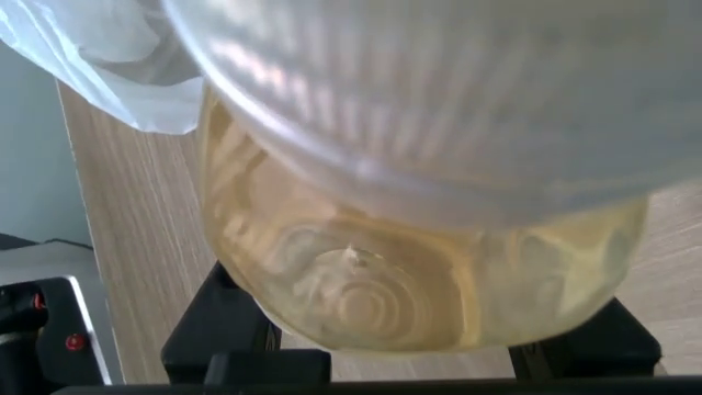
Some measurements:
The z-distance from the camera to the spot at (159, 283) is 288 millimeters.
The camera sees the spot at (111, 274) at a depth of 281 millimeters.
The spot at (134, 290) has a depth from the camera of 281 millimeters.
The spot at (143, 228) is at a depth of 304 millimeters.
From the lens, the spot at (633, 302) is about 394 millimeters away.
